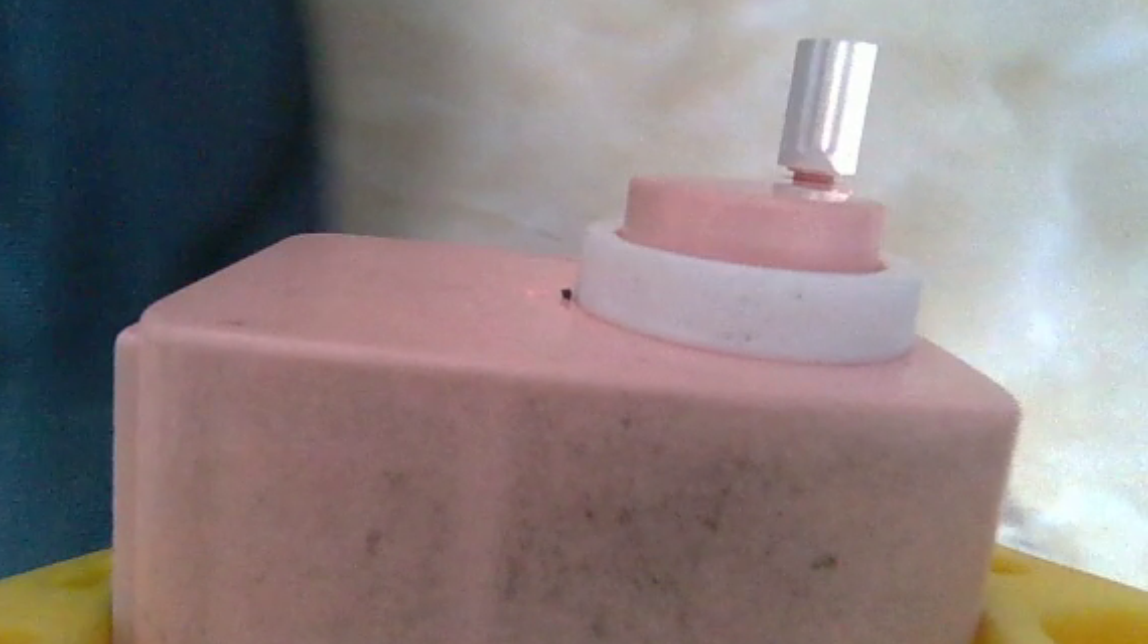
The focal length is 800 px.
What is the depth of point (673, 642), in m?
0.061
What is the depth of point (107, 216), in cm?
13.3
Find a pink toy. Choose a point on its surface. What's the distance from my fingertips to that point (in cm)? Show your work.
Where the fingertips would meet: at (509, 577), depth ≈ 9.3 cm
Pink toy: at (653, 496), depth ≈ 5.9 cm
Ahead = object depth - fingertip depth = 5.9 - 9.3 = -3.4 cm
Right of the fingertips ≈ 1.1 cm
Down from the fingertips ≈ -1.9 cm
Distance = √(ahead² + right² + down²) = √((-3.4)² + 1.1² + (-1.9)²) = 4.0 cm
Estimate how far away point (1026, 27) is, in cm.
16.2
